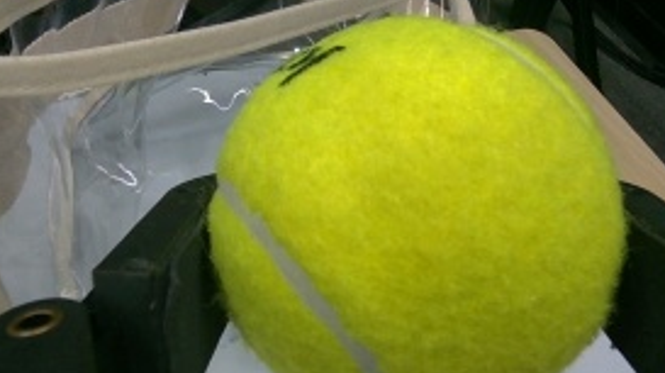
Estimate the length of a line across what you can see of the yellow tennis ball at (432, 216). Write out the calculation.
Real size ≈ 6.0 cm
Edge pixels: (220, 283), (611, 160)
Size in pixels = sqrt((611 - 220)^2 + (283 - 160)^2) = 410 px
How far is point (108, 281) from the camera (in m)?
0.067
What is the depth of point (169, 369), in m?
0.069
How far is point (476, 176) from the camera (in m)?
0.066
